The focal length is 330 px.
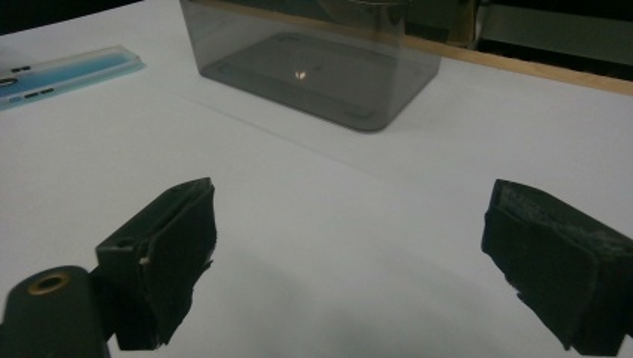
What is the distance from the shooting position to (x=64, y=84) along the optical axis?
340mm

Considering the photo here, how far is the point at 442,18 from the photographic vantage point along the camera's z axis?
11.71 inches

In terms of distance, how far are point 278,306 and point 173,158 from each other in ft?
0.482

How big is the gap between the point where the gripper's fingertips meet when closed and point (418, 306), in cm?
8.5

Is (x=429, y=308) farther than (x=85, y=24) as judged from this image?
No

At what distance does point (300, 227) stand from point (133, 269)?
13.9 centimetres

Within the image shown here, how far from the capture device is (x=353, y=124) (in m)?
0.267

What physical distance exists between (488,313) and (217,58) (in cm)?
30.5

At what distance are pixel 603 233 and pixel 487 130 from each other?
23.2 cm

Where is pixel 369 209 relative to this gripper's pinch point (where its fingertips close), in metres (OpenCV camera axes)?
(0.025, 0.013, 0.095)

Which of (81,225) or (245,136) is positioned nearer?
(81,225)

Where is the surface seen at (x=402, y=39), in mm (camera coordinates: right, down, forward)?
(62, -100, 232)

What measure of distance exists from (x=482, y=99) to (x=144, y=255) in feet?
1.088

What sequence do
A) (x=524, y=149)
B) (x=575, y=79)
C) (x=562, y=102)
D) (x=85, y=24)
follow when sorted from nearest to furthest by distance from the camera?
(x=524, y=149) < (x=562, y=102) < (x=575, y=79) < (x=85, y=24)

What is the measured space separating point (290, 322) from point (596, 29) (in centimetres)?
174.8

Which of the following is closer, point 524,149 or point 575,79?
point 524,149

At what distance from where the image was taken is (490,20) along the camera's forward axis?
146.6cm

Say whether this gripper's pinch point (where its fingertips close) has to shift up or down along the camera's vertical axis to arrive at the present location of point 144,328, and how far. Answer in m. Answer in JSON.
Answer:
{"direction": "down", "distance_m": 0.024}

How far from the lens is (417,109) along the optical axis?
29.7 cm

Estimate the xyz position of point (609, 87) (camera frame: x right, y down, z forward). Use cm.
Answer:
(33.6, -10.4, 36.8)

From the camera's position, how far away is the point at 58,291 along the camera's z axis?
0.056 meters

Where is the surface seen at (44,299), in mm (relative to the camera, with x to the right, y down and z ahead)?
(-46, 20, 55)

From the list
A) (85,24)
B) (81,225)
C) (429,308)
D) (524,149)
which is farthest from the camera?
(85,24)

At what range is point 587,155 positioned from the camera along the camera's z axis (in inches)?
9.68

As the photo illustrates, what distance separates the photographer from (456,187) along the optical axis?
0.221 m

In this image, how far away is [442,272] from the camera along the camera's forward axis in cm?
17.4

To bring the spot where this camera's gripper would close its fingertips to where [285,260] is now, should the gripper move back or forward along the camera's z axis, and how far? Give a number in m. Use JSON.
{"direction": "forward", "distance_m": 0.067}
